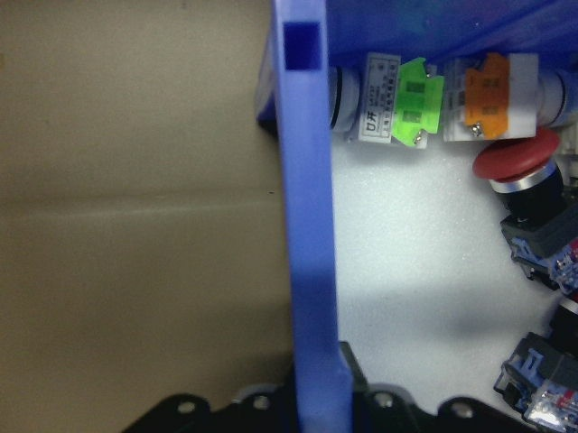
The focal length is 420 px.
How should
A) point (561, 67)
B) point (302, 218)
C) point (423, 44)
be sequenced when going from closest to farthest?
point (302, 218) → point (423, 44) → point (561, 67)

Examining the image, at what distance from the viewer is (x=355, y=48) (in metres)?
0.17

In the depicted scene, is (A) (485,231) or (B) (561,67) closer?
(B) (561,67)

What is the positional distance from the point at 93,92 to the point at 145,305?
113 mm

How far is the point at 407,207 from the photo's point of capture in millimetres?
223

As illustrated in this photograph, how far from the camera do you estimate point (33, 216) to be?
0.21 metres

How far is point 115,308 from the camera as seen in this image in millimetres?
224

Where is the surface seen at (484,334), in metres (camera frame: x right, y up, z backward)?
(0.111, -0.068, -0.240)

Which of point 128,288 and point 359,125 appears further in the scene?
point 128,288

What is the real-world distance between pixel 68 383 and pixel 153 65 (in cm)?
17.7

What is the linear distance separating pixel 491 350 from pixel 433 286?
5.5 cm

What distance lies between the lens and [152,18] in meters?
0.21

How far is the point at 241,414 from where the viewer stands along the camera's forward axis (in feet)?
0.36

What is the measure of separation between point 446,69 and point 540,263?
107mm

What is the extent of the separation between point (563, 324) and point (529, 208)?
0.07 m

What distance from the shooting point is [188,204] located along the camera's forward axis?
0.717 ft

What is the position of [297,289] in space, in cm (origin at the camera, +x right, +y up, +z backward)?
(0.1, -1.7, -9.8)

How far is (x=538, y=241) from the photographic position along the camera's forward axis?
19.9 centimetres

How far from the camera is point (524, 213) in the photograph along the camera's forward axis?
205 millimetres

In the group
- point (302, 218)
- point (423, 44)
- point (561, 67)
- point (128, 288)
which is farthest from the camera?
point (128, 288)

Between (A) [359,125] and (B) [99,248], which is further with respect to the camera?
(B) [99,248]

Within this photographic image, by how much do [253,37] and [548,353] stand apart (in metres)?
0.22

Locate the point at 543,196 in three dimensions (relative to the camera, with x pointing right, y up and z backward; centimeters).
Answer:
(11.8, 0.9, -19.6)
